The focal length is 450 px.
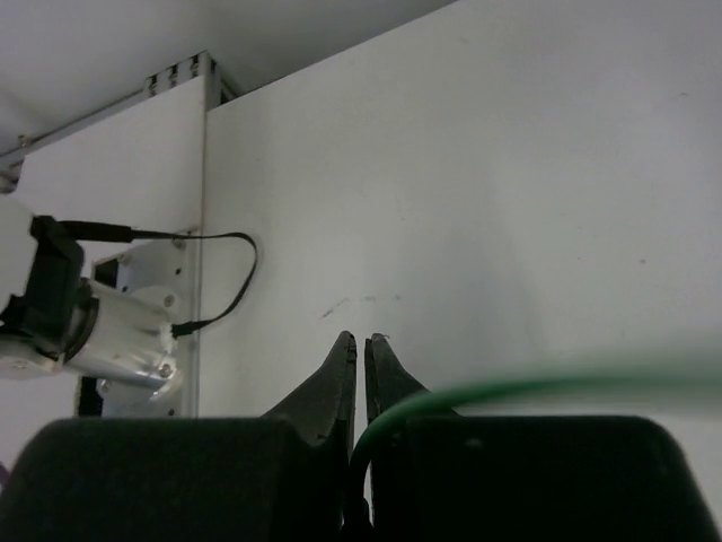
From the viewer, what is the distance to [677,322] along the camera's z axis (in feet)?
0.794

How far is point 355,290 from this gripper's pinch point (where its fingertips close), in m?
0.173

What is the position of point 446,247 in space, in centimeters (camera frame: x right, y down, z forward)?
(5.5, -1.8, 30.8)

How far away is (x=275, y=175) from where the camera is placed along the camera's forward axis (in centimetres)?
39.5

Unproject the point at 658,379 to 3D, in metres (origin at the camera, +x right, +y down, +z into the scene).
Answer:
(0.156, 0.057, 0.235)

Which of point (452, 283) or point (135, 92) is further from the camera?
point (135, 92)

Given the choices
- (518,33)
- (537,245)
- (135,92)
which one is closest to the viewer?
(537,245)

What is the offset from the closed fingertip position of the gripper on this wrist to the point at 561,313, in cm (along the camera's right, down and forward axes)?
(11.9, 0.0, 11.7)

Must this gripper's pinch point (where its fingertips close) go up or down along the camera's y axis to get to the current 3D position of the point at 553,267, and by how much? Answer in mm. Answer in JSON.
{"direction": "up", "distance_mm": 28}

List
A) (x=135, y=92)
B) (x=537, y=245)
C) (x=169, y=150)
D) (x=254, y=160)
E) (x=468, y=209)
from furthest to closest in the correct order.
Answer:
(x=135, y=92)
(x=169, y=150)
(x=254, y=160)
(x=468, y=209)
(x=537, y=245)

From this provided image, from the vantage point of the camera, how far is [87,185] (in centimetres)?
48.2

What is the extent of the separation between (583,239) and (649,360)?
0.262ft

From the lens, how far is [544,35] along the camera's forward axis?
34.4 centimetres

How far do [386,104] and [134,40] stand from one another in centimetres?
33.0

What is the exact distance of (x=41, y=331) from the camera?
9.32 inches

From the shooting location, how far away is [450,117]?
34.8cm

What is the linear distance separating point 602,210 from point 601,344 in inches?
3.40

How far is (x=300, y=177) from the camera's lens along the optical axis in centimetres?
38.3

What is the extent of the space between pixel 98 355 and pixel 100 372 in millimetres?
19

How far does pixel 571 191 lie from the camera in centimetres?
29.0

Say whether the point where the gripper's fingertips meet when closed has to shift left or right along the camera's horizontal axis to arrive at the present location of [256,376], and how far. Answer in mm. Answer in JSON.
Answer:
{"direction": "left", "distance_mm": 79}

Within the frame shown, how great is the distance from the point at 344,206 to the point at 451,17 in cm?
19.7

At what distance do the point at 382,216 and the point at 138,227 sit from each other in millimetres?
250

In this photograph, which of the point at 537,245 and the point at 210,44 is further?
the point at 210,44

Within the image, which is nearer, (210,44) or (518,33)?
(518,33)

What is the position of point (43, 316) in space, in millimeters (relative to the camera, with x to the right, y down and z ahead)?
(-173, 23, 235)

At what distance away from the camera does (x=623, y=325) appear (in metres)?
0.251
